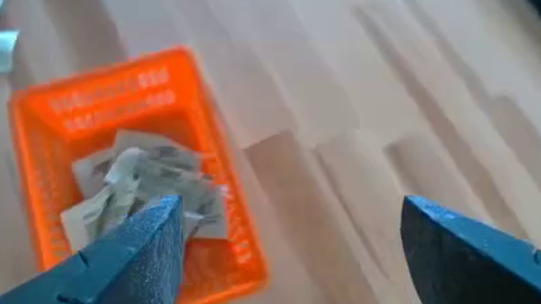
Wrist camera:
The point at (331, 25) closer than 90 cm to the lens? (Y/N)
Y
